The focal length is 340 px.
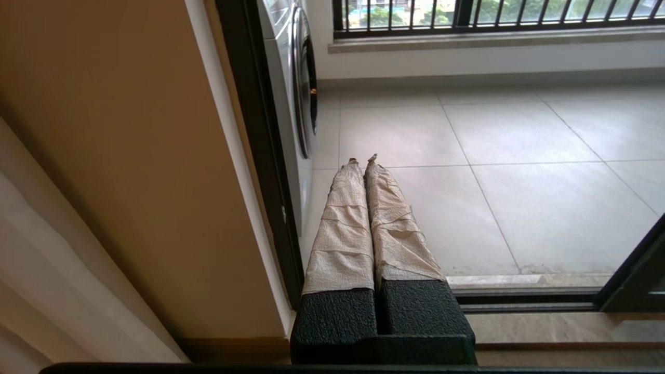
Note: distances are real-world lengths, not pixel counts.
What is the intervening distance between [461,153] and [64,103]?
1515 mm

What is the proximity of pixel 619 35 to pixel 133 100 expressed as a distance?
8.258 ft

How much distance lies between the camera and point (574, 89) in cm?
203.2

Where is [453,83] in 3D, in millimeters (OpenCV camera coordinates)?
(775, -679, 2144)

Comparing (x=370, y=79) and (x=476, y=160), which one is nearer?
(x=476, y=160)

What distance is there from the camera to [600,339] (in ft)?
2.954

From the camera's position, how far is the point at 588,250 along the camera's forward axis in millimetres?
1145

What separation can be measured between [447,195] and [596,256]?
1.746 ft

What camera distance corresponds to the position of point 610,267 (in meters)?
1.084

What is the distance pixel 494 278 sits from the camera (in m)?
1.071

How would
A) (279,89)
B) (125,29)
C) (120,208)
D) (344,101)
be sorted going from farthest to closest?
(344,101), (279,89), (120,208), (125,29)

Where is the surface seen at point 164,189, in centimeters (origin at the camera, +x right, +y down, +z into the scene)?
(-26.9, -0.3, 55.3)

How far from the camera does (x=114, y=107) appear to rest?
459mm

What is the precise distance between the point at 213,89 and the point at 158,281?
0.477 meters

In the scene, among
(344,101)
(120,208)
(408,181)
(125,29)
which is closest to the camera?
(125,29)

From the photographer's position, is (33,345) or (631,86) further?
(631,86)

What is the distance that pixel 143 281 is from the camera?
2.382ft

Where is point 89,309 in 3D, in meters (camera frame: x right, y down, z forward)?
(-0.410, 0.202, 0.578)

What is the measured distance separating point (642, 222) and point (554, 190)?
293 millimetres

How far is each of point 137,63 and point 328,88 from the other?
1.865m

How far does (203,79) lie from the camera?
430 millimetres

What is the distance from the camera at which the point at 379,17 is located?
2.041 metres
